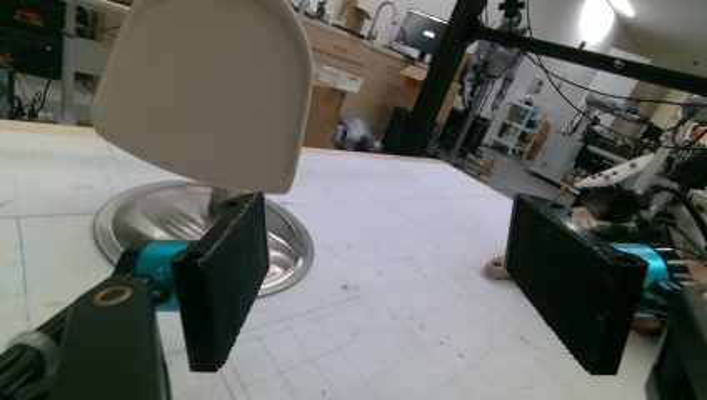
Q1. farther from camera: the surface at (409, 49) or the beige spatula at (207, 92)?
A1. surface at (409, 49)

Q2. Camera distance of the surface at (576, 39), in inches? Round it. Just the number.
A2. 207

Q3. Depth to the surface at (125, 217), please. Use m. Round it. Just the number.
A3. 0.24

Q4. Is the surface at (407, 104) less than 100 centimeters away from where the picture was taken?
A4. No.

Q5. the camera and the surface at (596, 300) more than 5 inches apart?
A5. No.

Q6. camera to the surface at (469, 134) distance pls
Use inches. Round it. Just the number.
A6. 152

